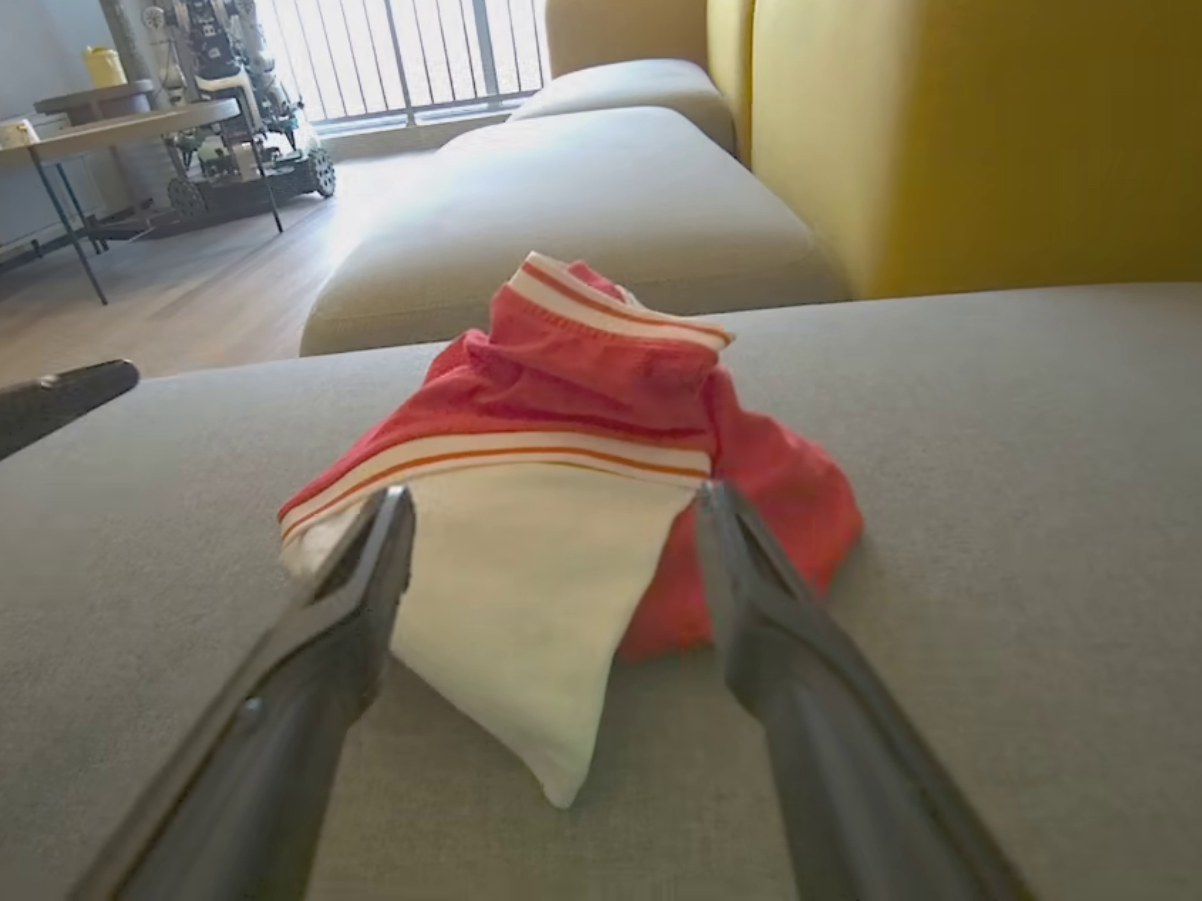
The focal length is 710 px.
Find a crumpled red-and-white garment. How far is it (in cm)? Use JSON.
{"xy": [599, 376], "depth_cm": 24.4}
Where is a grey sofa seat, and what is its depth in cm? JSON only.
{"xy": [1125, 518], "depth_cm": 24.2}
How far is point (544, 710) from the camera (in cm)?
18.6
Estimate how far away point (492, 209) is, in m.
0.844
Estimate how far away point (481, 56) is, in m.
3.361
